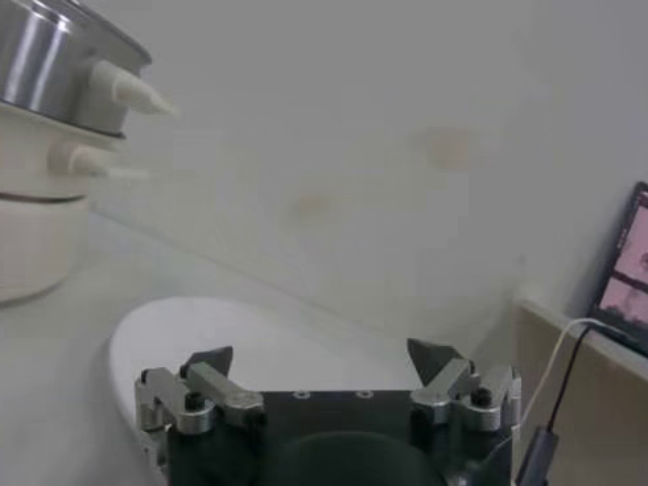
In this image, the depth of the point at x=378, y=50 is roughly 26 inches.
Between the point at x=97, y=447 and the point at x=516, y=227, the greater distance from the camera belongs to the point at x=516, y=227.
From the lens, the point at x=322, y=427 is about 6 inches away.
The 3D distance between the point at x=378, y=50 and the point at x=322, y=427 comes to 25 inches.
